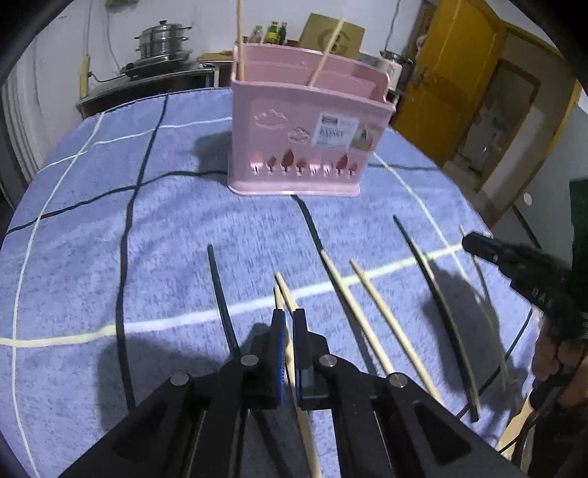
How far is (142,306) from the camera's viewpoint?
13.0 centimetres

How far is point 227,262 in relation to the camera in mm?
164

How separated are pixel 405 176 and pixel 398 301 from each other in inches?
8.58

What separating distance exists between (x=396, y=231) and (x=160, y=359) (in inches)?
9.37

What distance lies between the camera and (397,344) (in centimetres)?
15.1

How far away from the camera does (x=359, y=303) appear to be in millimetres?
165

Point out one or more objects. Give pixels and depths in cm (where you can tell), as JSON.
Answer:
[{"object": "black chopstick", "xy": [222, 307], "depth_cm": 14.5}, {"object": "pale wooden chopstick", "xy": [290, 355]}]

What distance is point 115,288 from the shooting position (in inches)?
5.15

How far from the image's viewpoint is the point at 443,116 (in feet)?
3.84

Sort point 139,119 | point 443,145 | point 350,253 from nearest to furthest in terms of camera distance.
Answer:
point 350,253 < point 139,119 < point 443,145

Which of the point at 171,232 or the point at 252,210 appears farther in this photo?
the point at 252,210

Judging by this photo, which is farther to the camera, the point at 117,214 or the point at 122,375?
the point at 117,214

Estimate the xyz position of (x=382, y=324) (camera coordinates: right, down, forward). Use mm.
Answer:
(69, 51, 158)

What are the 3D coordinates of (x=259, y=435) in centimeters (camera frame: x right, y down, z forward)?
(-1.9, 10.6, 10.3)

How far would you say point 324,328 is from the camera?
15.0 cm

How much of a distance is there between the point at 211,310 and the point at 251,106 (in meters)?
0.15

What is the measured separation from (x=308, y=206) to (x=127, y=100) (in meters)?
1.21

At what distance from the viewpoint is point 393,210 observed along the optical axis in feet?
0.78
